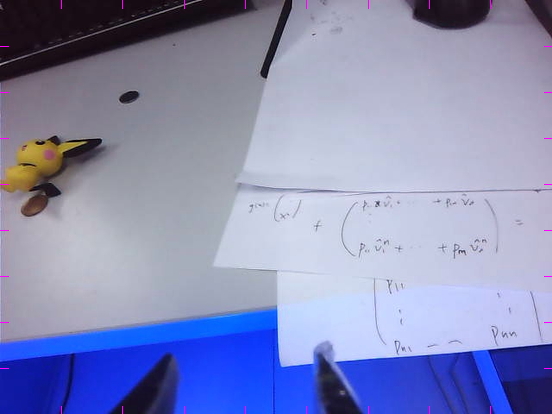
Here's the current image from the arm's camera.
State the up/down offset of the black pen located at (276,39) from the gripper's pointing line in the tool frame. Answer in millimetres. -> 17 up
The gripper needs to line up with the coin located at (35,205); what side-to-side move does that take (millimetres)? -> 180 to the left
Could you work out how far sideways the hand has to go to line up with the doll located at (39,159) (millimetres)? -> 180 to the left
